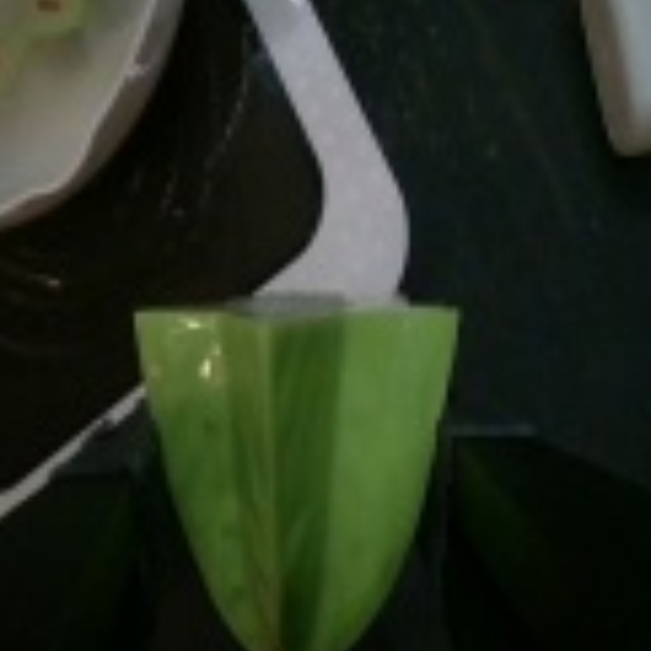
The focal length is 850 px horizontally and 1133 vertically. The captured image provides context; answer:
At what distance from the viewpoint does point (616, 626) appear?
0.258 feet

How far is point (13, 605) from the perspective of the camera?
3.21 inches

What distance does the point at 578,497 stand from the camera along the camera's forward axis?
0.100 meters

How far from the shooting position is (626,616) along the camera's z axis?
8.0 centimetres

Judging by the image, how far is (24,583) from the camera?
0.280 feet

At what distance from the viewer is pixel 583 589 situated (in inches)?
3.31

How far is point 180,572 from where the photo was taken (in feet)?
0.817

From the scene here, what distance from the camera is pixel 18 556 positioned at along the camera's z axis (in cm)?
9.0
